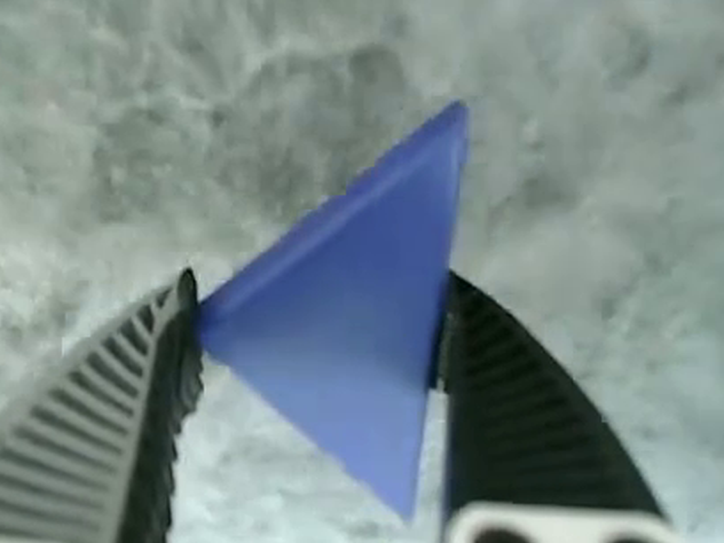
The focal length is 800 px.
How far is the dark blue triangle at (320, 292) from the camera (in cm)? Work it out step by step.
Real span ≈ 3.1 cm
Edges: (232, 279), (442, 312)
Apparent span = sqrt((442 - 232)^2 + (312 - 279)^2) = 213 px
Depth = focal length * real span / apparent span = 800 * 3.1 / 213 = 11.6 cm
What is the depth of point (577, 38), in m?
0.127
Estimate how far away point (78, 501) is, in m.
0.080
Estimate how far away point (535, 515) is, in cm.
7.6
